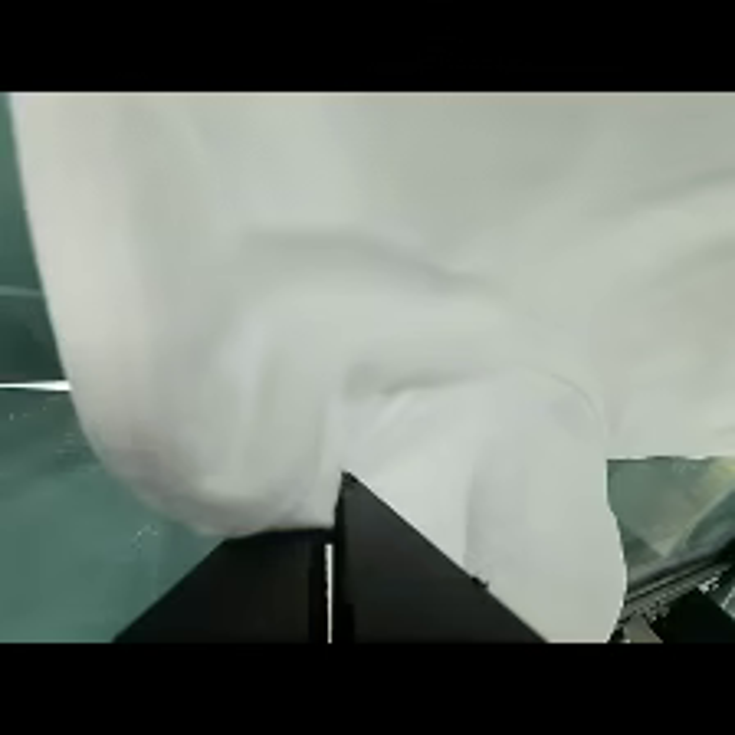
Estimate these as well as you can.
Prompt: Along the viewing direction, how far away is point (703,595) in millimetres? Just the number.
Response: 712

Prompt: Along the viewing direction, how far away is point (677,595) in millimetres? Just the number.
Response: 701

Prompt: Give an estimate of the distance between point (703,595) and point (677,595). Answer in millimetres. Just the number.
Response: 31

